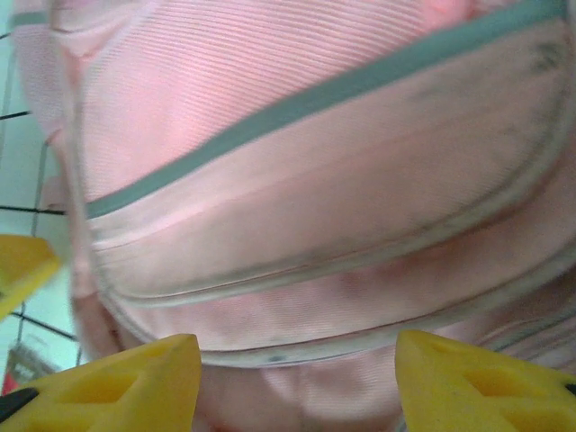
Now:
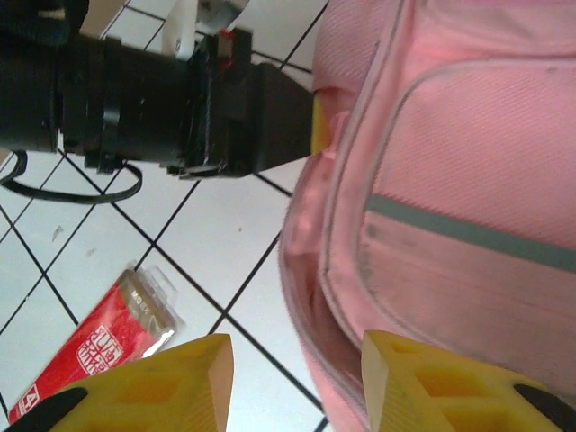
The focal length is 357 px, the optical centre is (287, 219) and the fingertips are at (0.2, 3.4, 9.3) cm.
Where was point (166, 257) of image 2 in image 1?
[35, 323]
